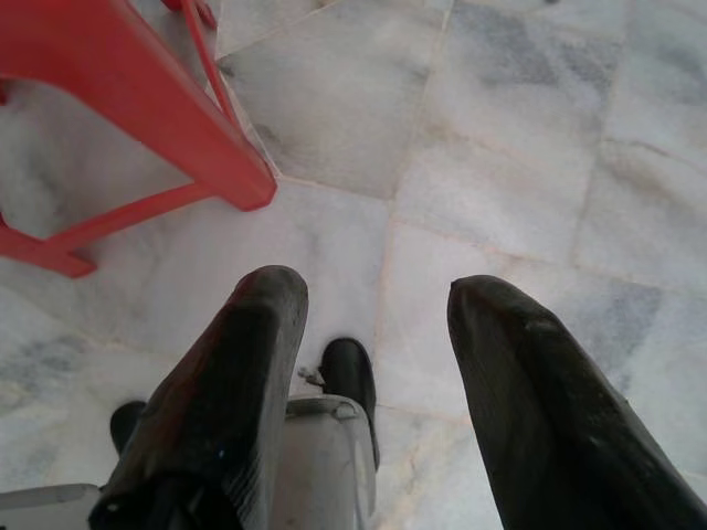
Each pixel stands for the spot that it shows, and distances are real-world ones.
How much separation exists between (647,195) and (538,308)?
28.35 inches

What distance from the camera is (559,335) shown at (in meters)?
0.069

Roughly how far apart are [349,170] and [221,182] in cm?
20.5

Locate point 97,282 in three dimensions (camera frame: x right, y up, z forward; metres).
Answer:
(-0.369, -0.031, 0.646)

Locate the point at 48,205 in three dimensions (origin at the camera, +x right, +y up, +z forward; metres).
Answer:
(-0.449, 0.082, 0.658)

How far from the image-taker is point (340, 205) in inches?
25.65

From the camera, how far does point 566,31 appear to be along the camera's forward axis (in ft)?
2.221

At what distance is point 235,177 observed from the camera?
21.04 inches

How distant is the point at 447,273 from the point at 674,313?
13.26 inches

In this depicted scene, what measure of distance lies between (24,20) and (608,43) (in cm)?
74.8

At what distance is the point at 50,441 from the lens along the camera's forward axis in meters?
0.630

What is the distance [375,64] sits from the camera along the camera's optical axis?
673 mm

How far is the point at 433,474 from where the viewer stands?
61.6 cm

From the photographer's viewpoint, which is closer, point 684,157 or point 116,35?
point 116,35

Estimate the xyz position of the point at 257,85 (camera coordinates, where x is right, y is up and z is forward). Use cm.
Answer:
(-14.0, 26.7, 67.2)

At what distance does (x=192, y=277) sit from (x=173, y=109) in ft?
1.027

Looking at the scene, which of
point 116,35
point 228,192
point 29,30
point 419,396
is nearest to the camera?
point 29,30

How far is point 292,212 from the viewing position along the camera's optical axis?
651 millimetres

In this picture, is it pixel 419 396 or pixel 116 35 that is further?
pixel 419 396

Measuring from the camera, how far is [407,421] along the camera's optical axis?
623 mm

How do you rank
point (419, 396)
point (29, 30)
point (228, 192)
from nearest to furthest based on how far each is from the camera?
point (29, 30)
point (228, 192)
point (419, 396)

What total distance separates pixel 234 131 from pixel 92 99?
212 millimetres

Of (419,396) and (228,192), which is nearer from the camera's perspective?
(228,192)
